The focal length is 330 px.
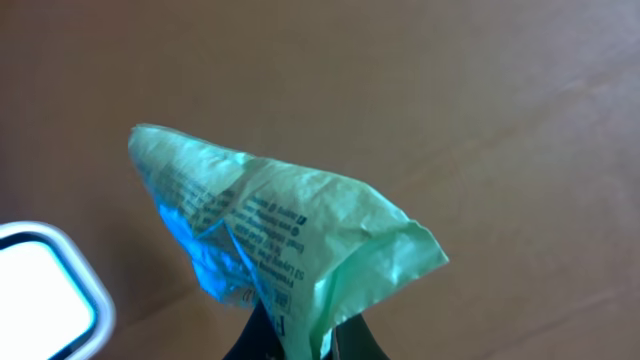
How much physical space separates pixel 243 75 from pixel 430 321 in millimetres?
227

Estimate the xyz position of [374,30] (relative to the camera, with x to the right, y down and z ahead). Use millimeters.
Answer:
(42, -108, 236)

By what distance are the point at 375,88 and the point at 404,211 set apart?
0.091 meters

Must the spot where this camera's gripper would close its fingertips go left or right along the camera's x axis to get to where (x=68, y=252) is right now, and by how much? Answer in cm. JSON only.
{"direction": "left", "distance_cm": 14.6}

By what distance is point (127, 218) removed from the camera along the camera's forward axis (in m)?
0.257

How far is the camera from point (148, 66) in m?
0.259

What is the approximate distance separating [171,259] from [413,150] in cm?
20.2

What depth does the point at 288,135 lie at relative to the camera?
24.3 cm

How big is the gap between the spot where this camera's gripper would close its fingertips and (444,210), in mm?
162

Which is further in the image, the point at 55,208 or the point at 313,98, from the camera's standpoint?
the point at 55,208

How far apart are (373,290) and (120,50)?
28.8 centimetres

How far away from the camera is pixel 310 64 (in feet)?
0.792

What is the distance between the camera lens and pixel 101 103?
0.263 meters

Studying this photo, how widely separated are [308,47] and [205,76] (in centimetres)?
8.3

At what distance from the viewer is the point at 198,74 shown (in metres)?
0.253

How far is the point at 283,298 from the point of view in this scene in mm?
68

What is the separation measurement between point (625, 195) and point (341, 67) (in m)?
0.212

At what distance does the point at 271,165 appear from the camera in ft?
0.296

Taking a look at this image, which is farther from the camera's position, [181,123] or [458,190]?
[181,123]

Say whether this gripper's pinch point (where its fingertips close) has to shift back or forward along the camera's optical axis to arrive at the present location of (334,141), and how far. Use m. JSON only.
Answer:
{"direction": "forward", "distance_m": 0.144}

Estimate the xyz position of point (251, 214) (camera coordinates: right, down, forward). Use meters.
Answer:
(-0.016, 0.009, 0.079)

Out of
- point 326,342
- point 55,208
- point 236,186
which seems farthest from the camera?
point 55,208

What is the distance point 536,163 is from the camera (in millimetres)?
222

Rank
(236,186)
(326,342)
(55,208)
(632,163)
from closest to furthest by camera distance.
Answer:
(326,342)
(236,186)
(632,163)
(55,208)

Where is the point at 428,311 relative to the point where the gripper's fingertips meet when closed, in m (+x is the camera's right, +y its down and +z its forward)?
(0.079, 0.060, 0.135)

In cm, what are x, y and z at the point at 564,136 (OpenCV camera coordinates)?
(16.9, -2.9, 22.0)

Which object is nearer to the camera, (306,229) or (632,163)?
(306,229)
